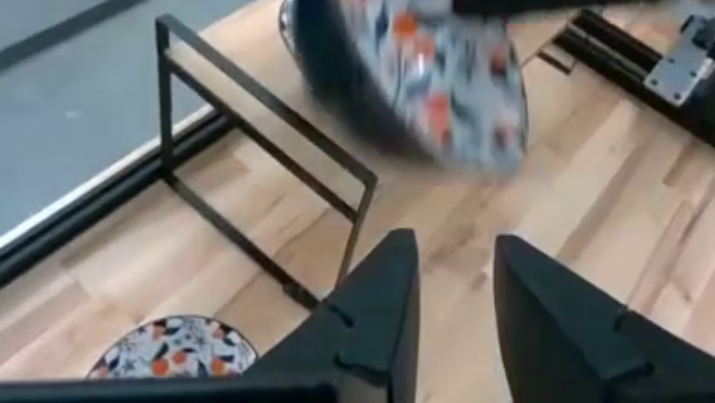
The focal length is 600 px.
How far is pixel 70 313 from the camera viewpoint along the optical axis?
49.5 cm

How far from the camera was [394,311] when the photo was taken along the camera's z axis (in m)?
0.075

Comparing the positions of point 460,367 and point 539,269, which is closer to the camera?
point 539,269

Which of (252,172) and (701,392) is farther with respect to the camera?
(252,172)

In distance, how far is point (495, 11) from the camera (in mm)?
254

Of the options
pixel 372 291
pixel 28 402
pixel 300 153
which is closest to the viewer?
pixel 28 402

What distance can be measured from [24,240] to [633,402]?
0.537m

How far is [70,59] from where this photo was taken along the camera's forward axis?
6.277ft

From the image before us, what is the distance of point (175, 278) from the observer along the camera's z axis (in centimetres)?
51.9

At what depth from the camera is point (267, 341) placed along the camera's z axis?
0.498m

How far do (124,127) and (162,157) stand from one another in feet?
4.302

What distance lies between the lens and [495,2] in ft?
0.828

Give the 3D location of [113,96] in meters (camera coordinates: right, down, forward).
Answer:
(-0.732, -0.319, 1.838)

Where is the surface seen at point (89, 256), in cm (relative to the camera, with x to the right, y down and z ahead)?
(-22.3, 4.5, 52.3)

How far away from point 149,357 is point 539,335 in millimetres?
421

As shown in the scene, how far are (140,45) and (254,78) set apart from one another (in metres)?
1.721

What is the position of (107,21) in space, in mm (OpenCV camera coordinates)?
(-837, -608, 2030)

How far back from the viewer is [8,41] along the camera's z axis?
1.953 m

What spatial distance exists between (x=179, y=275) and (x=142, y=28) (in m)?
1.740

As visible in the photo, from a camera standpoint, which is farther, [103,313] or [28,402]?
[103,313]

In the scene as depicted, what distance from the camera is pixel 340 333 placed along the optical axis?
0.069m

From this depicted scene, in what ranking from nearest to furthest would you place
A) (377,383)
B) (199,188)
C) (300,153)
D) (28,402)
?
(28,402)
(377,383)
(300,153)
(199,188)

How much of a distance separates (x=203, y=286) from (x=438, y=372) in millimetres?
209
